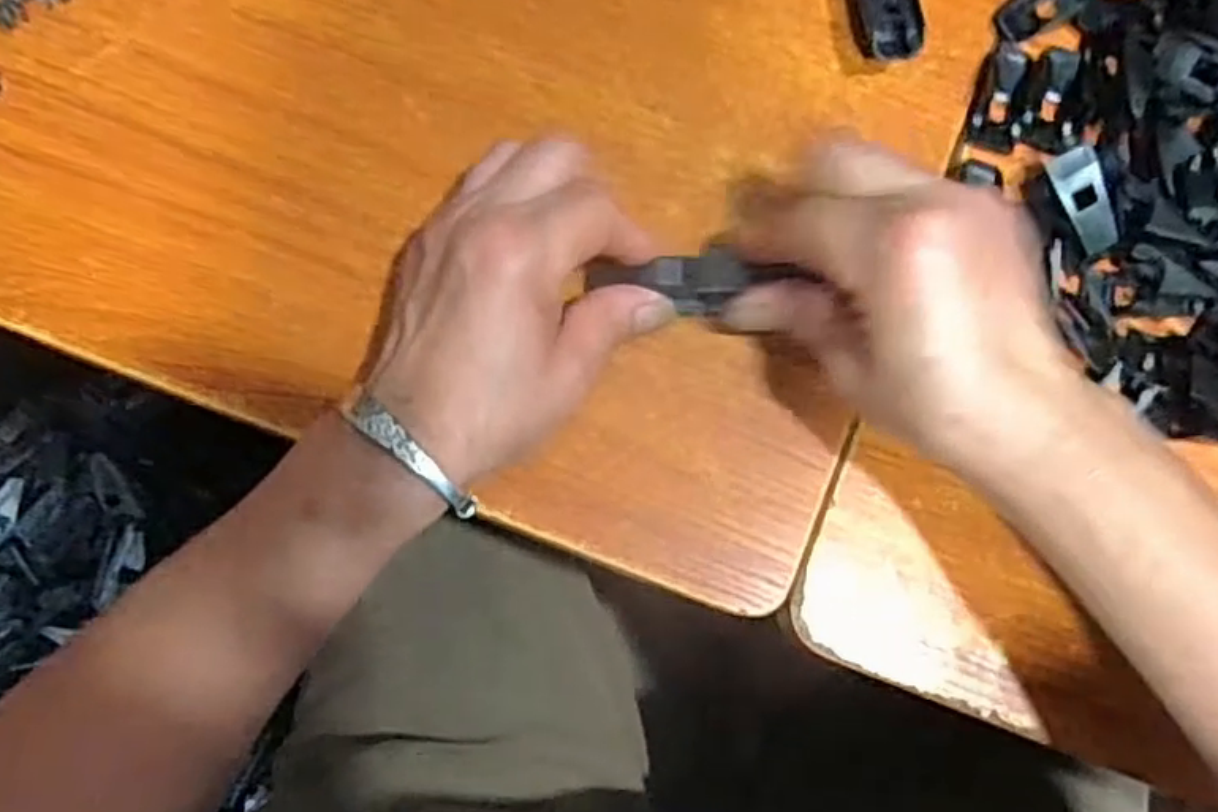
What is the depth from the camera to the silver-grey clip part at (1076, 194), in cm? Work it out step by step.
Edges: (1065, 151), (1106, 252)
Real size parallel to the image plane ≈ 4.2 cm
Apparent size = √((1106 - 1065)² + (252 - 151)²) = 109 px
Focal length ≈ 940 px
Distance = focal length · real size / apparent size = 940 · 4.2 / 109 = 36.2 cm
